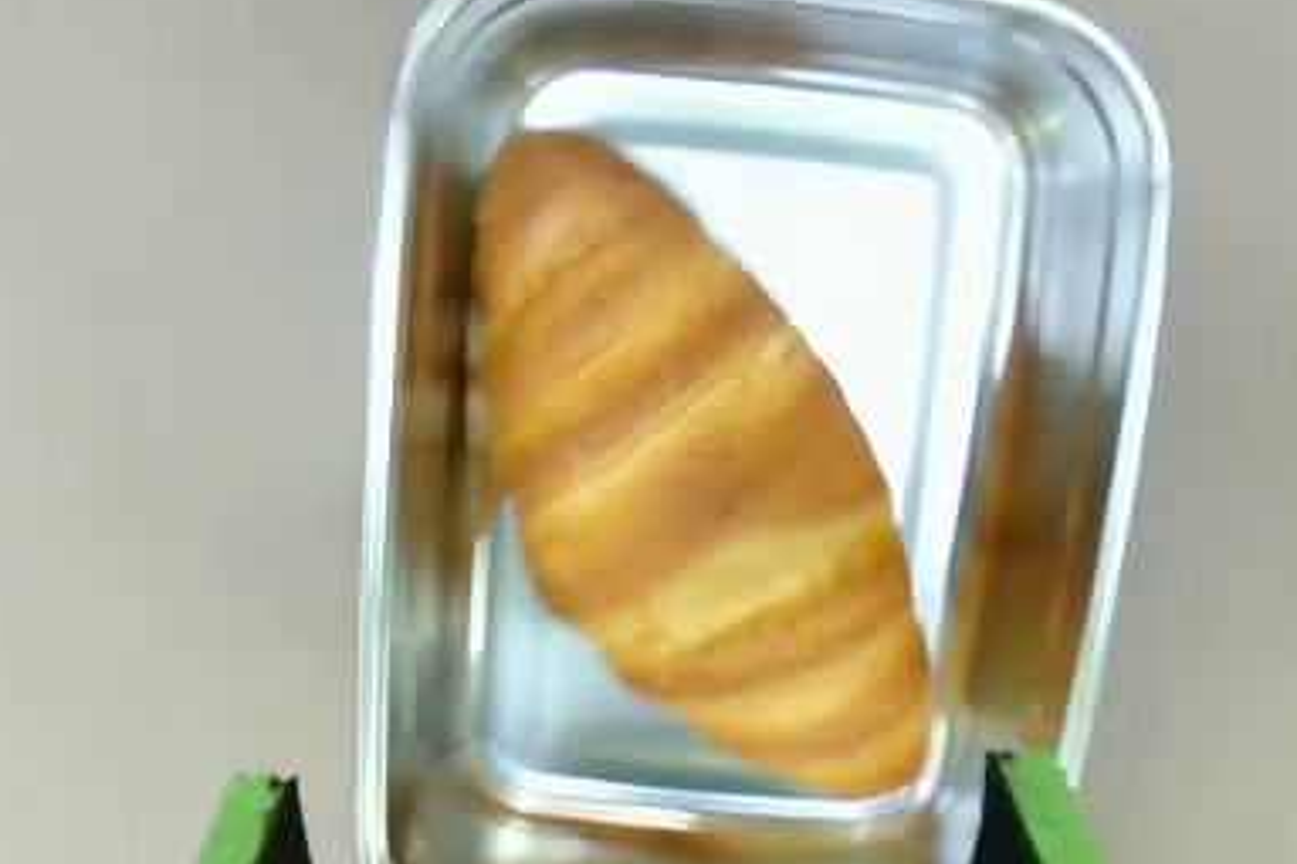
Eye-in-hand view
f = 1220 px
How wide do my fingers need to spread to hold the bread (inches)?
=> 2.5
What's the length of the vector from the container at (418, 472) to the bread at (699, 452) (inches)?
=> 2.0
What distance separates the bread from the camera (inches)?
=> 8.1
